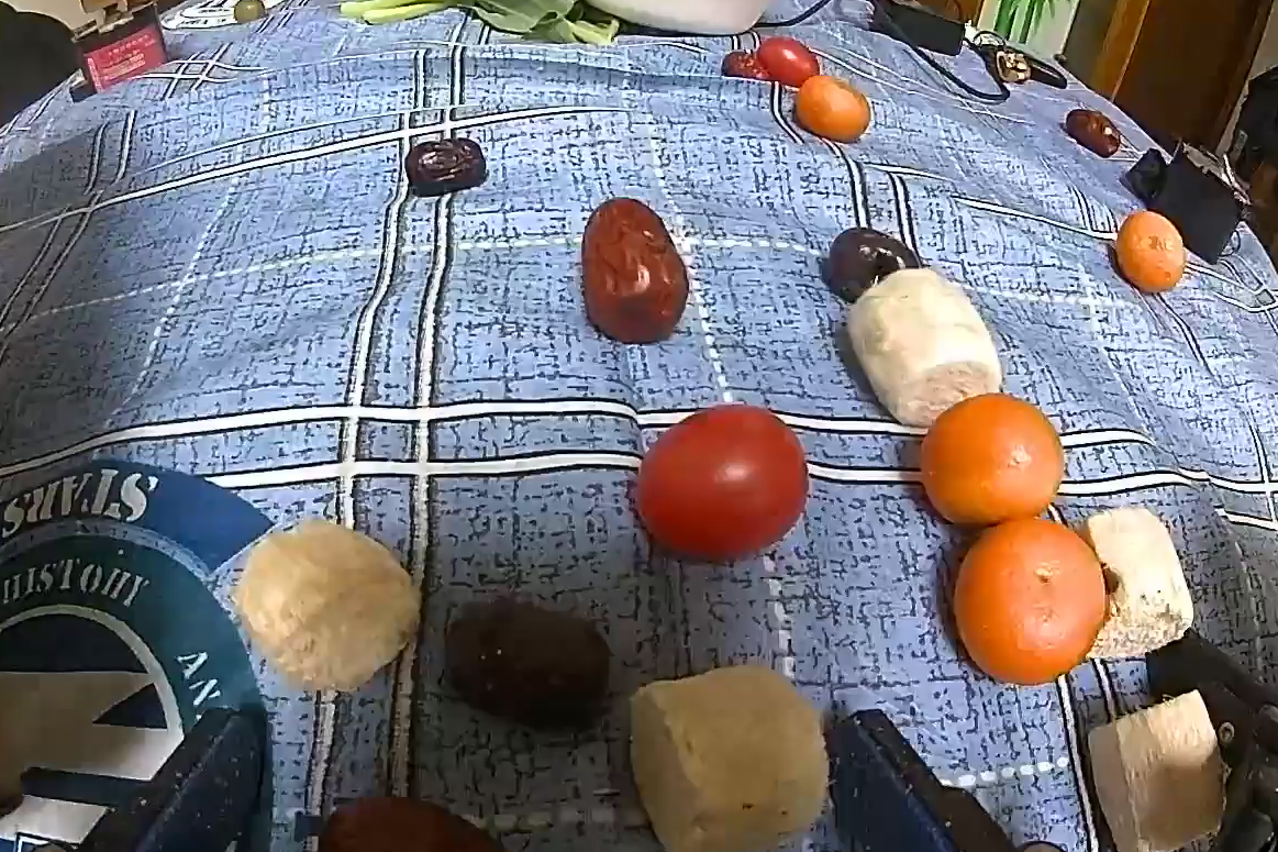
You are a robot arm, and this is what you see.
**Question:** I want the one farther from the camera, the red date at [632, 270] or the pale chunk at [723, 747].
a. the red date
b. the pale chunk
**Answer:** a

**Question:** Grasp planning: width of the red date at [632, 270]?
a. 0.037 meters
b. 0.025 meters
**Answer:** b

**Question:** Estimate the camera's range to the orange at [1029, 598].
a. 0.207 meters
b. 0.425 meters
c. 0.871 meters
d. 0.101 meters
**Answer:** d

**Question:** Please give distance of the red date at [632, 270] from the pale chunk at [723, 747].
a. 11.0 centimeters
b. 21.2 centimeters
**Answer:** a

